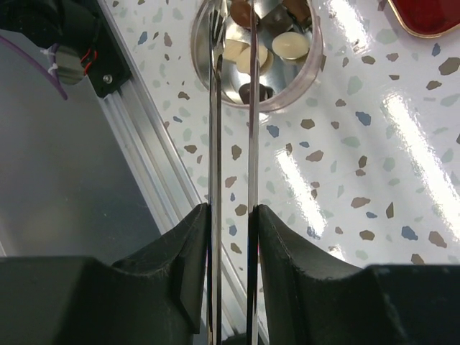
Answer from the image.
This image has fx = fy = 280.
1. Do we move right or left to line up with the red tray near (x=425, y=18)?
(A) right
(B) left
(A)
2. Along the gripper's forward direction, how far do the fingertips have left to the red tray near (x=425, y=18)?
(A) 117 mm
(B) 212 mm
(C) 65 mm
(B)
